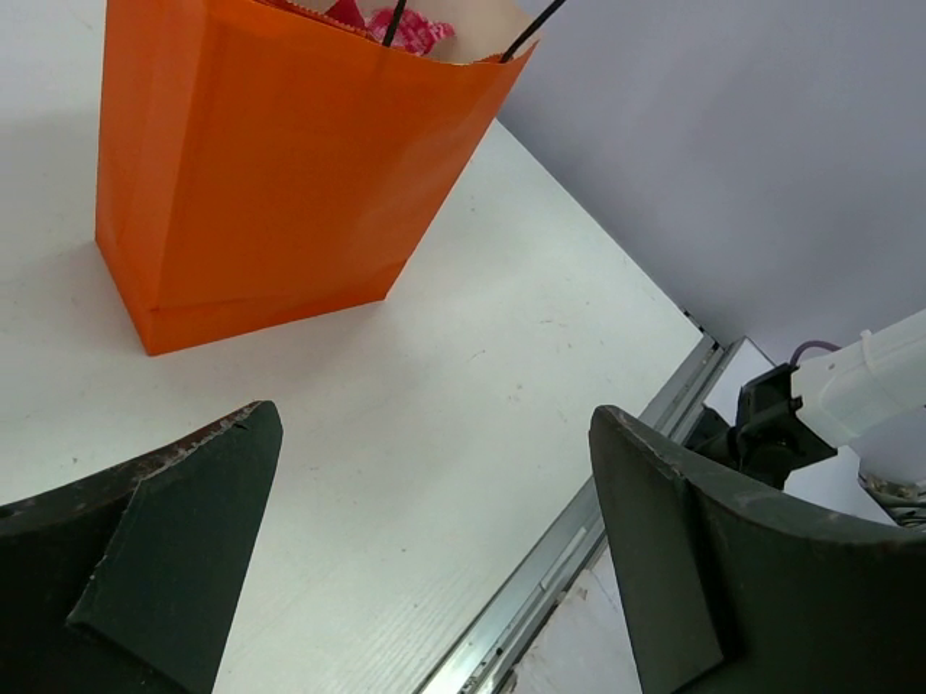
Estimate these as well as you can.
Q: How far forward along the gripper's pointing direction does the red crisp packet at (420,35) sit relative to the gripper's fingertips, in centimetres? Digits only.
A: 30.8
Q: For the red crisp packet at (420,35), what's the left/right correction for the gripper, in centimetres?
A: left: 1.7
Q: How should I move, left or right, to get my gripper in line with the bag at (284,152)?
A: left
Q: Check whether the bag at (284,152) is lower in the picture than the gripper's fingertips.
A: no
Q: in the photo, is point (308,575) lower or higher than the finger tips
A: lower
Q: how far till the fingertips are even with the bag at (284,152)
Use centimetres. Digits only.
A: 18.1
